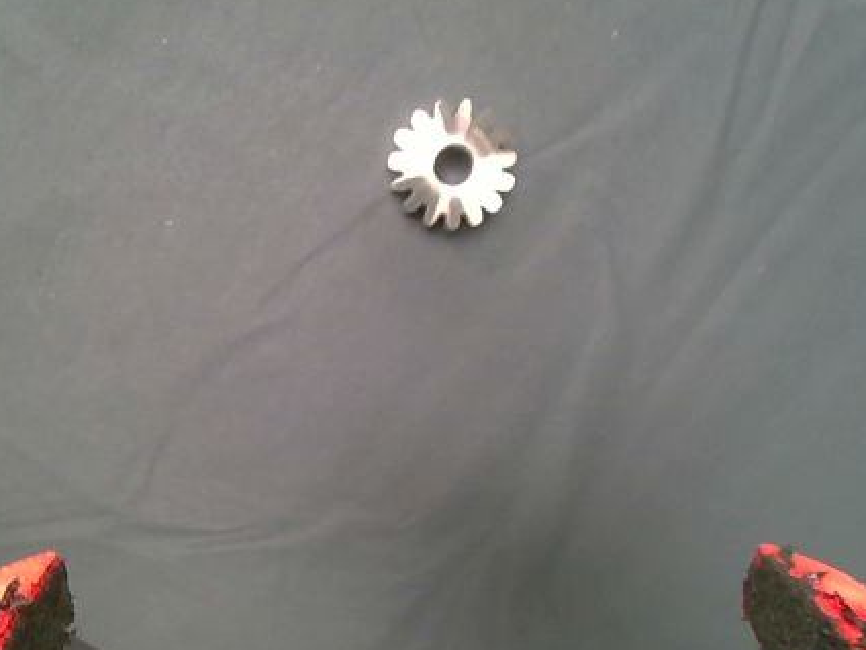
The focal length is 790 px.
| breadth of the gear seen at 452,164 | 4.6 cm |
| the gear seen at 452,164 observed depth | 32.7 cm |
